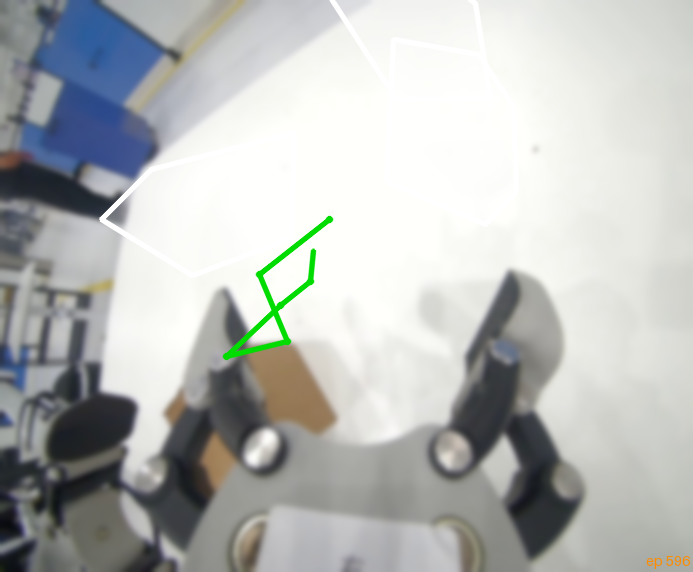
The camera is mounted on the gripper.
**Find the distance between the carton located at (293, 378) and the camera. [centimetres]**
Around 20.7 cm.

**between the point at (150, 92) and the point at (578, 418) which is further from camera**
The point at (150, 92) is the farther one.

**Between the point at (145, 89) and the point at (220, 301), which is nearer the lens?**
Should be the point at (220, 301).

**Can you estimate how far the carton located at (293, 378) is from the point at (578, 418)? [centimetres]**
My estimate is 18.2 cm.

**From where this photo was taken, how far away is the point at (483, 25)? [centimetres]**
Somewhere near 22.5 cm.

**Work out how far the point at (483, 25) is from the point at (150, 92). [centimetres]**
Somewhere around 440.4 cm.

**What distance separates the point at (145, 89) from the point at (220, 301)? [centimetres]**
approx 458.1 cm

